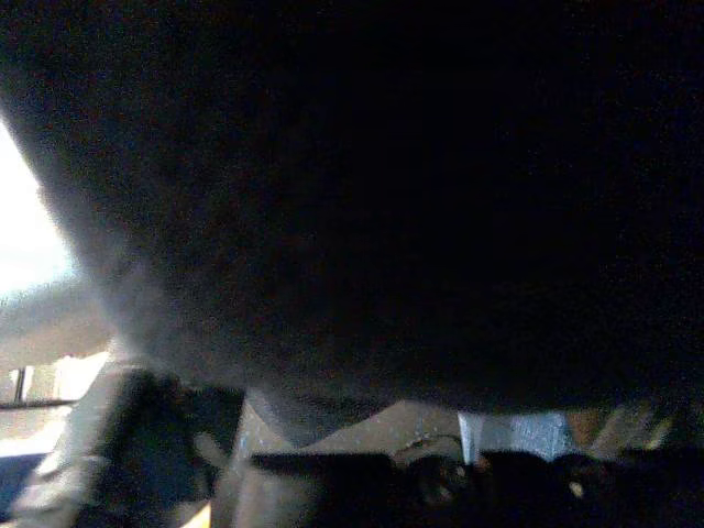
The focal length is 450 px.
### At what distance from the camera does pixel (309, 471) appear? A rough figure will do. Spell it out.
three inches

### Let me check the distance from pixel (349, 207) to pixel (46, 162). A rough figure will do. Spell it out.
two inches

### So how far is pixel (309, 471) from pixel (270, 142)? A rough figure will do. Spell it out.
two inches

### Compute the depth of pixel (349, 207) in camera coordinates. A rough figure will do. Spell it out.
three inches

### How far does the camera sit from pixel (220, 188)? A rough figure will do. Spell it out.
three inches

### Check: pixel (46, 162) nearer than 5 inches to camera? Write 1 for yes and 0 for no.
1

